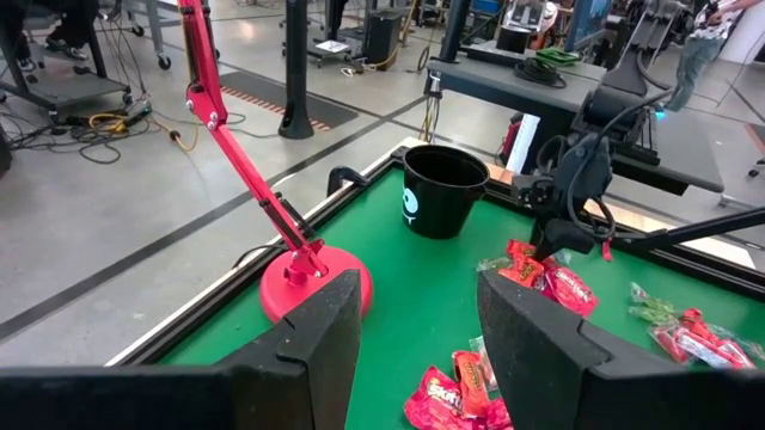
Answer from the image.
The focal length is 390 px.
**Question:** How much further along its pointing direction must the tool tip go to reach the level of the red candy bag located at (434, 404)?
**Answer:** I'd say 22.3cm.

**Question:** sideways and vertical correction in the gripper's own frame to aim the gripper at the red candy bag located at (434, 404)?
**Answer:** It's 4.1cm right and 27.1cm down.

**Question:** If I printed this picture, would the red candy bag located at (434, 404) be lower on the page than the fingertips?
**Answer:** Yes.

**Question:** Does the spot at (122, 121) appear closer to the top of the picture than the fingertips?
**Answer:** Yes.

